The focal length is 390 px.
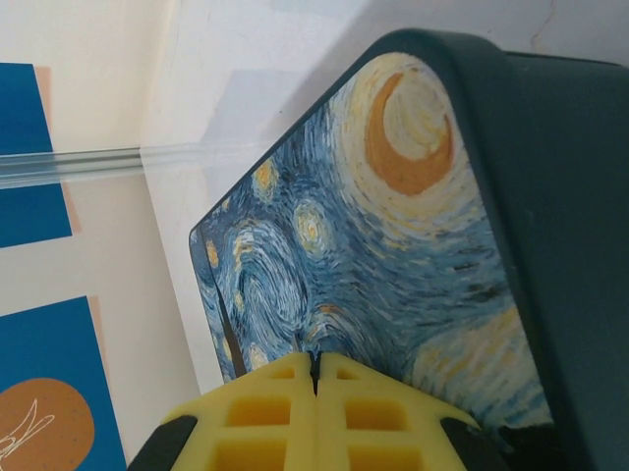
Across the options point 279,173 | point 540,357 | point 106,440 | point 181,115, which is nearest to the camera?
point 540,357

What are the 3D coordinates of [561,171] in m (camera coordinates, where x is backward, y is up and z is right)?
(-0.064, 0.011, 0.042)

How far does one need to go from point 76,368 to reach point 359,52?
2.201ft

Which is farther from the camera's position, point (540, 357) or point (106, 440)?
point (106, 440)

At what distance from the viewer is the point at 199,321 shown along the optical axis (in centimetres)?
54.1

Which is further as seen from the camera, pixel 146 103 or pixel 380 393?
pixel 146 103

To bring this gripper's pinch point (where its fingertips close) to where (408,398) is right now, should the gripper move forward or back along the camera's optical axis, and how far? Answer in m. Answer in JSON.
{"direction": "back", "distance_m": 0.024}

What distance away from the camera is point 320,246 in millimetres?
101

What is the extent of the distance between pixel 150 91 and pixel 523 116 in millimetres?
559

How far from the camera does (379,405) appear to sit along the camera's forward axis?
0.072 m

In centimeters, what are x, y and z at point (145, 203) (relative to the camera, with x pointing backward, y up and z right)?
(-72.5, 6.0, -31.4)

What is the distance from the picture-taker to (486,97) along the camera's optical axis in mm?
60

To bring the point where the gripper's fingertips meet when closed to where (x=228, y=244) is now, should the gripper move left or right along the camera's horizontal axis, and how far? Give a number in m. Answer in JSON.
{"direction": "left", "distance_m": 0.036}

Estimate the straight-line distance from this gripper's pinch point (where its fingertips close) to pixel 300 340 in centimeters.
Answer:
2.4

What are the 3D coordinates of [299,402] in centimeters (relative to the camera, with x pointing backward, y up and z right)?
(-6.8, -3.0, -0.2)

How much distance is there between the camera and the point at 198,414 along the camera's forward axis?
0.212 feet

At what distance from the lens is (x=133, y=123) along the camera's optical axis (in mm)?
613

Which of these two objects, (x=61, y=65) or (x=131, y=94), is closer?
(x=61, y=65)

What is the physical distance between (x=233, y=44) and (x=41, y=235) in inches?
21.53

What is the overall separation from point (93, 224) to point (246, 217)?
647mm

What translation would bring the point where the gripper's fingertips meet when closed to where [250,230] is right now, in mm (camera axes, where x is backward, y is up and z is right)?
(-45, 36, -24)

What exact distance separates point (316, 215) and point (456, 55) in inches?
2.03

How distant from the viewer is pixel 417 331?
7.6 centimetres

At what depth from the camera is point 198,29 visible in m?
0.340

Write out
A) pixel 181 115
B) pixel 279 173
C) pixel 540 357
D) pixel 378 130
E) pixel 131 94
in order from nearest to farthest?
pixel 540 357 → pixel 378 130 → pixel 279 173 → pixel 181 115 → pixel 131 94

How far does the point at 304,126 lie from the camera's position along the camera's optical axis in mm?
100

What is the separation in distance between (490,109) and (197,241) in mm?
160
